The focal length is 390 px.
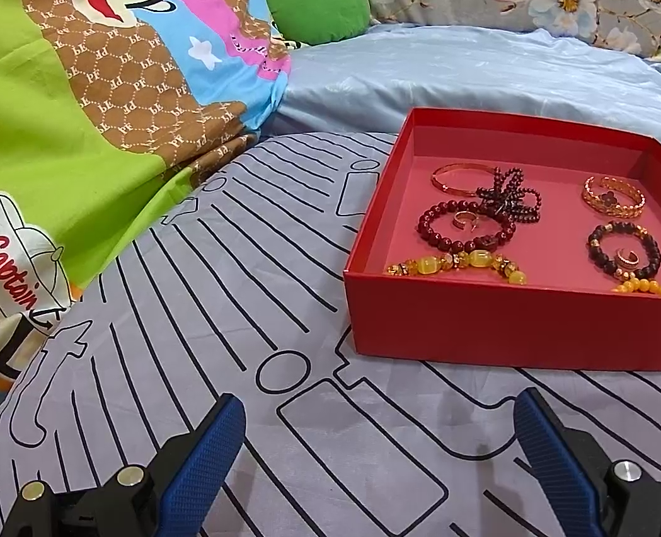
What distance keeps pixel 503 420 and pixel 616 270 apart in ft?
0.421

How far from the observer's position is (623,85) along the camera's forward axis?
514 millimetres

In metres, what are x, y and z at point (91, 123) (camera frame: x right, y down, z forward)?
(-0.257, -0.153, 0.333)

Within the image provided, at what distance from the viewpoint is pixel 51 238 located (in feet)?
0.858

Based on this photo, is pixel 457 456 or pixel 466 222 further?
pixel 466 222

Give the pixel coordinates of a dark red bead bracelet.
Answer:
(462, 230)

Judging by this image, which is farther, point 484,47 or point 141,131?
point 484,47

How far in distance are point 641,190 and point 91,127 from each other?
0.548m

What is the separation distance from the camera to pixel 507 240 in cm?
23.0

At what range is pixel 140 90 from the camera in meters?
0.384

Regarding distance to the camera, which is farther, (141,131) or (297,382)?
(141,131)

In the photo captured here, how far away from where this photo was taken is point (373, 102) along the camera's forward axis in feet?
1.543

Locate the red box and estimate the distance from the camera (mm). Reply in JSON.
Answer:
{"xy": [559, 328], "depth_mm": 133}

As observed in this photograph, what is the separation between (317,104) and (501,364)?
0.440 metres

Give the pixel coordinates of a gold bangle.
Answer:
(462, 174)

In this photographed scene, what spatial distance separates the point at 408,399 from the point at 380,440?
0.023 metres

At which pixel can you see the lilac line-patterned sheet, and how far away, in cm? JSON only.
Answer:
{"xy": [377, 508], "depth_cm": 12.0}

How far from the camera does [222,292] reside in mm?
227

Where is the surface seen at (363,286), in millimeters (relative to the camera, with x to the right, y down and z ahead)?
(12, 7, 147)

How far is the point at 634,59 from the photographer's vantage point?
0.720 m

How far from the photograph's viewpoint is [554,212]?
25.2 cm

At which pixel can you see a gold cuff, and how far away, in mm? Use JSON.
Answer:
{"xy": [613, 196], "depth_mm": 233}

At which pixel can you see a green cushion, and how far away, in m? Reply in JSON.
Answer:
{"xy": [317, 7], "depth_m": 0.899}
